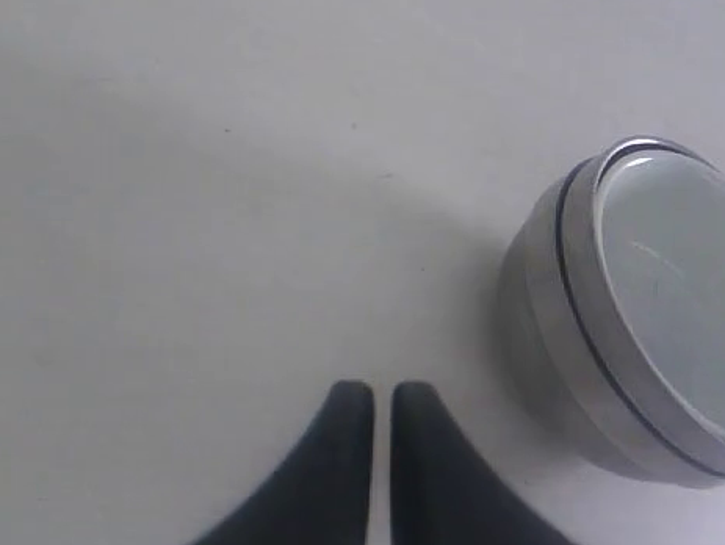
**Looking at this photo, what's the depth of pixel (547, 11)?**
Close to 18.8 in.

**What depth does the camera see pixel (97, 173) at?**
Estimated at 10.6 in.

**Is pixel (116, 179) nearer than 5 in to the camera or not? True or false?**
False

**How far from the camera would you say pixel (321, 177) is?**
Around 12.6 in.

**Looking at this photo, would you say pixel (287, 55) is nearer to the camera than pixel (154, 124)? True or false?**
False

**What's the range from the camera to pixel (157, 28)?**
Somewhere near 12.2 in.

